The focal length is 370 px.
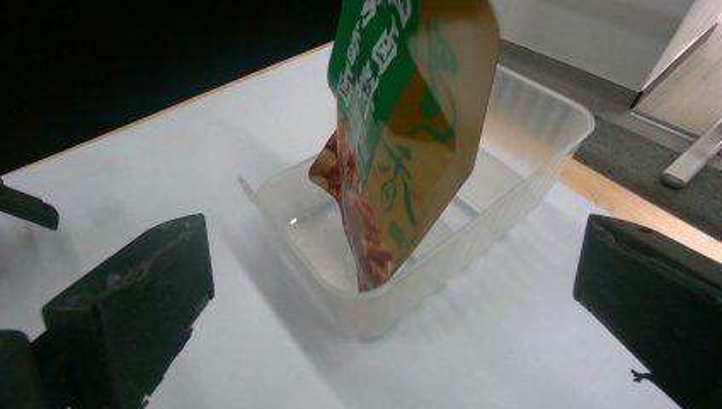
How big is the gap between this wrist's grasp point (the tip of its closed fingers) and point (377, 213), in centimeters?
9.2

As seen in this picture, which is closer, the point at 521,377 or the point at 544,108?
the point at 521,377

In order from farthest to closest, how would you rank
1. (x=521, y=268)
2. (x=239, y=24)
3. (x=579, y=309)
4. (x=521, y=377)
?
(x=239, y=24) > (x=521, y=268) > (x=579, y=309) > (x=521, y=377)

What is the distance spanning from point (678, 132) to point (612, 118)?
0.222m

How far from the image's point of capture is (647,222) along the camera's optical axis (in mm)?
334

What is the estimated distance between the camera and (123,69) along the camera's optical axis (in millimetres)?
1138

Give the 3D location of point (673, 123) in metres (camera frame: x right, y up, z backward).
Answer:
(1.186, 0.305, -1.391)

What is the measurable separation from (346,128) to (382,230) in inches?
3.12

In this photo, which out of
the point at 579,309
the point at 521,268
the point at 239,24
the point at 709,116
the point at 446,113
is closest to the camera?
the point at 446,113

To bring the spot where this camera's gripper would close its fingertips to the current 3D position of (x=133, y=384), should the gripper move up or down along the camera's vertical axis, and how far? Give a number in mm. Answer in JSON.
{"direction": "down", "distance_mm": 23}

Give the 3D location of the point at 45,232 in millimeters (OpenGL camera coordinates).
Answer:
(-285, -26, -332)

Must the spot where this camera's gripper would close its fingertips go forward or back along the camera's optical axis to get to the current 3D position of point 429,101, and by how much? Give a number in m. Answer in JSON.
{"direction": "forward", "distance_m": 0.031}

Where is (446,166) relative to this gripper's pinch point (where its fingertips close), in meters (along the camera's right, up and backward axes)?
(0.024, 0.021, -0.026)

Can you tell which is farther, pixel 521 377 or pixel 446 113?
pixel 521 377

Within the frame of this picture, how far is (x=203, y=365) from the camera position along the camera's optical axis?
25.3 cm

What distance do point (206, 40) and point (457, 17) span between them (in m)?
1.373

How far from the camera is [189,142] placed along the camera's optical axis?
0.405 meters

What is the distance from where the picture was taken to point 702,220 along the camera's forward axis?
111.0 centimetres

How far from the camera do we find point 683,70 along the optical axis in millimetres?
1607

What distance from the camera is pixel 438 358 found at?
25.0 centimetres

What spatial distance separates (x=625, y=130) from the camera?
137.9 cm

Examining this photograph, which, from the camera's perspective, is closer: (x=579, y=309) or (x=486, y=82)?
(x=486, y=82)

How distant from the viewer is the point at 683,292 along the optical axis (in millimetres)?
62

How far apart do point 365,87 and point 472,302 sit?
0.176 metres

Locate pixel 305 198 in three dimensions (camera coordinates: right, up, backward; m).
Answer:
(-0.047, 0.005, -0.322)

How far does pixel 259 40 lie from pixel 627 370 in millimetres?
1481

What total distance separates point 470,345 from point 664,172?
1.317 meters
